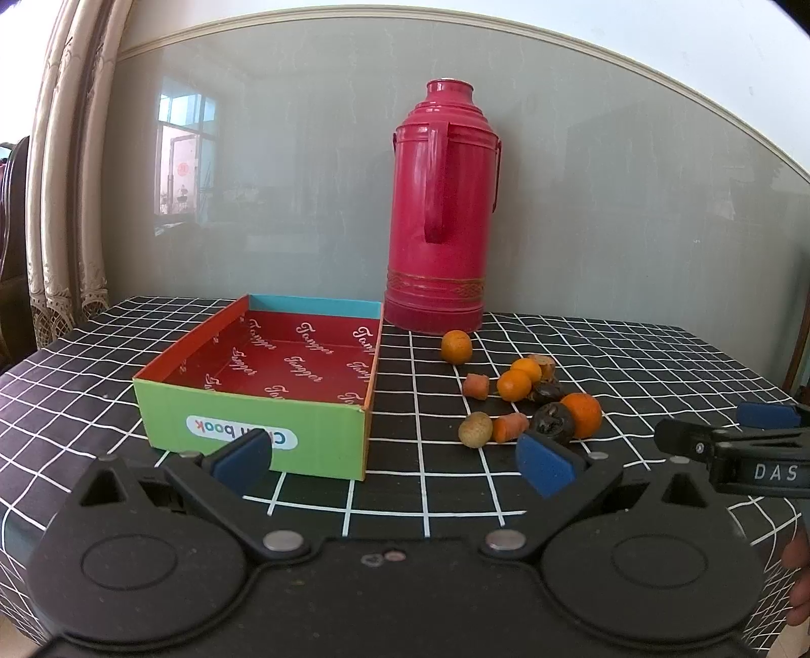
- Please work out how wide the small potato near [476, 428] is. In centimeters, please.
- roughly 3 centimeters
- I'd like the distance from the camera to the small potato near [476, 428]. In centimeters, please.
- roughly 27 centimeters
- Camera-to-cardboard box range? In centimeters, please.
- roughly 38 centimeters
